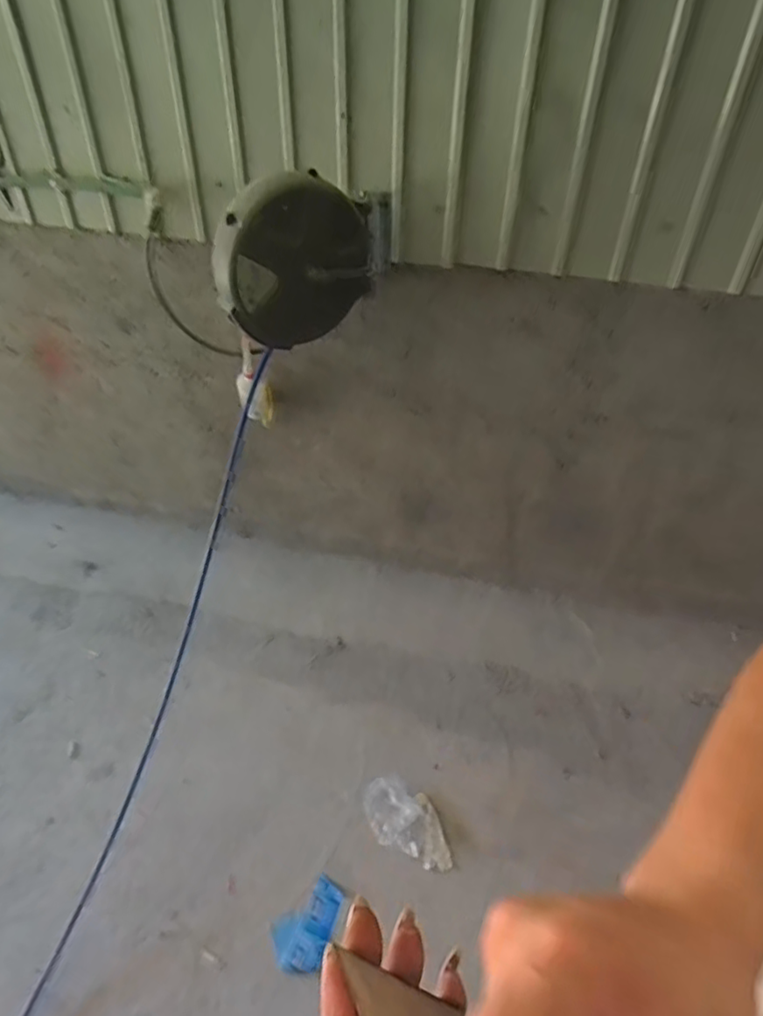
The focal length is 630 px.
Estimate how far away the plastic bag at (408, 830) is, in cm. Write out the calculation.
Opposite edges: (362, 800), (451, 852)
Physical size ≈ 22.0 cm
Apparent size = √((451 - 362)² + (852 - 800)²) = 103 px
Distance from the camera = focal length × physical size / apparent size = 630 × 22.0 / 103 = 134.6 cm
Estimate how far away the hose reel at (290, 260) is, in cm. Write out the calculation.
Opposite edges: (288, 170), (288, 350)
Physical size ≈ 33.5 cm
Apparent size = 350 - 170 = 180 px
Distance from the camera = focal length × physical size / apparent size = 630 × 33.5 / 180 = 117.2 cm
